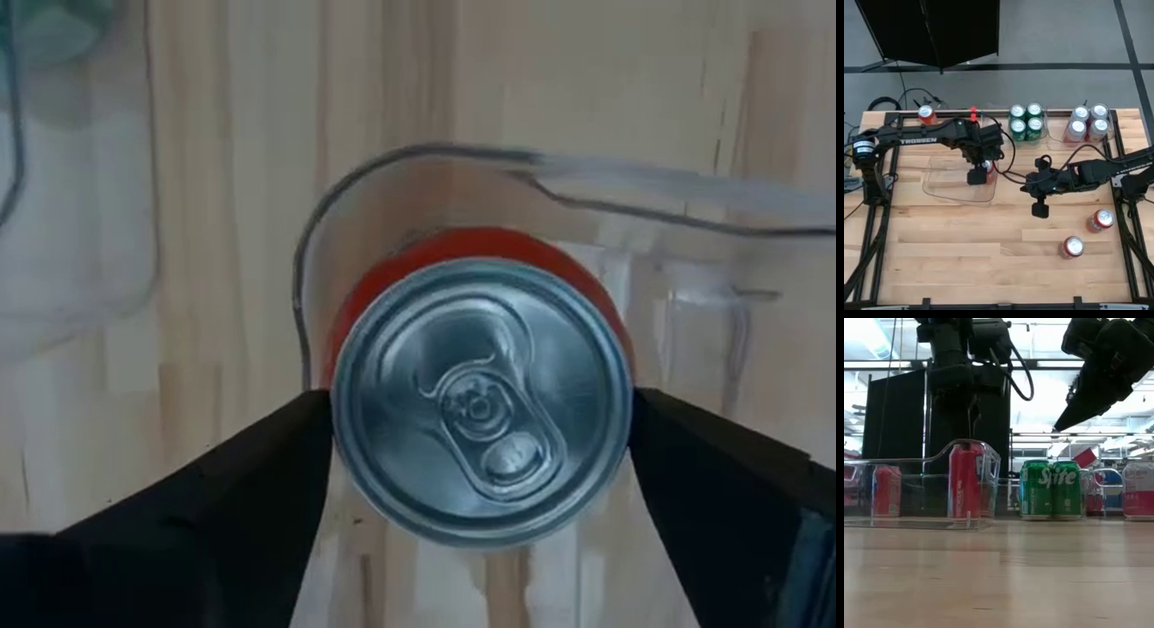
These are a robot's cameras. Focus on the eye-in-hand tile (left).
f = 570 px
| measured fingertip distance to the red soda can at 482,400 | 0.7 cm |
